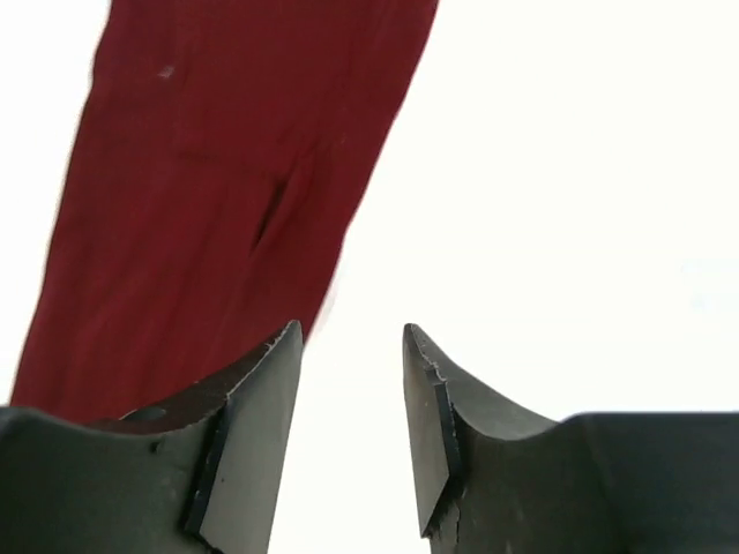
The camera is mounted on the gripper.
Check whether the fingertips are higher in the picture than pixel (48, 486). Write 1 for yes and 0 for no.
1
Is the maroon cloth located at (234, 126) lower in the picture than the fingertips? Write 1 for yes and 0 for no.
0
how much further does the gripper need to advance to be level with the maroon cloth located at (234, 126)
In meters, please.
0.229
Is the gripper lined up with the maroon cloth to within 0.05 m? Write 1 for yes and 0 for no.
0
